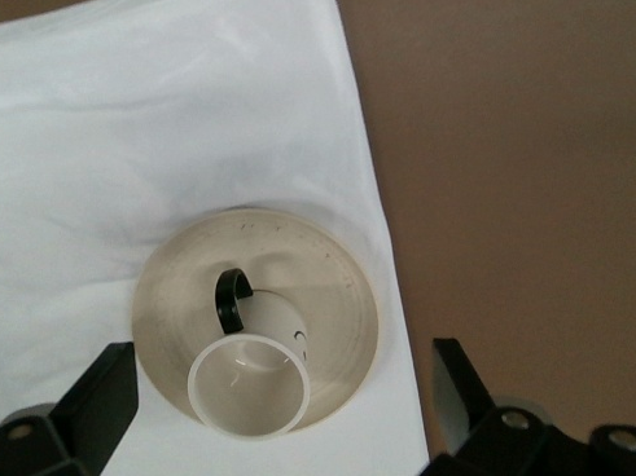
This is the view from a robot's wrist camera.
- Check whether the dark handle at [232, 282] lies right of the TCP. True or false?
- false
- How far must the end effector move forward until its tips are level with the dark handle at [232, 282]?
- 23.6 cm from the fingertips.
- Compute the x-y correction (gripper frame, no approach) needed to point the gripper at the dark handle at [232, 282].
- It's 5.6 cm to the left and 6.1 cm down.
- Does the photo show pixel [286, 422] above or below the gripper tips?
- In the photo, pixel [286, 422] is below the gripper tips.
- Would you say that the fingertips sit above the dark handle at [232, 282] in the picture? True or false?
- False.
